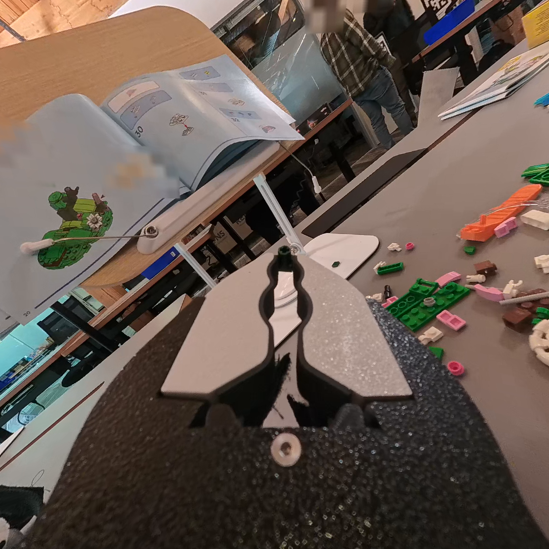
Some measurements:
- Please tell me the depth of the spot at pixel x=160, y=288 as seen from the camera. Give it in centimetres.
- 180.1 cm
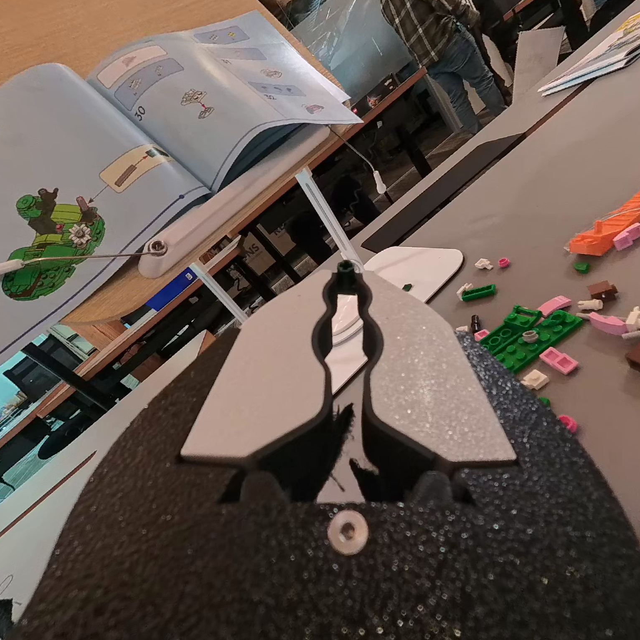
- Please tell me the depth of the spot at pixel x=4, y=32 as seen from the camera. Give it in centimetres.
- 24.1 cm
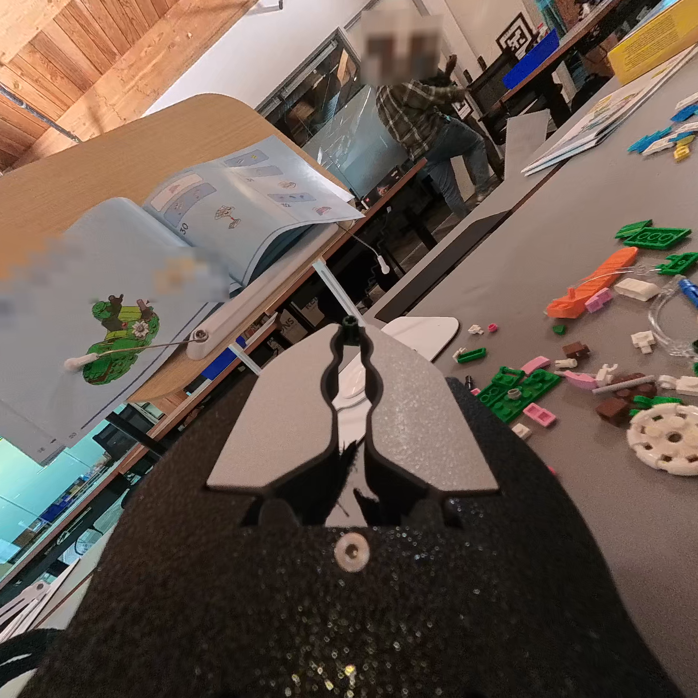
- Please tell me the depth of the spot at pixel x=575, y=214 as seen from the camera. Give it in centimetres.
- 30.6 cm
